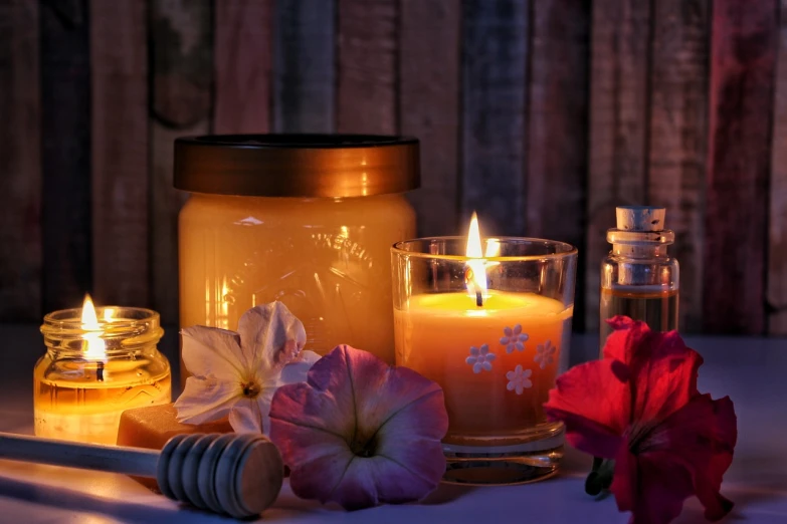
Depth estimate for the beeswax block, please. 55.9 cm
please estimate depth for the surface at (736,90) 76.6 cm
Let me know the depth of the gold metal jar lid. 59.6 cm
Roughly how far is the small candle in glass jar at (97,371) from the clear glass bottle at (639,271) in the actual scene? 19.0 cm
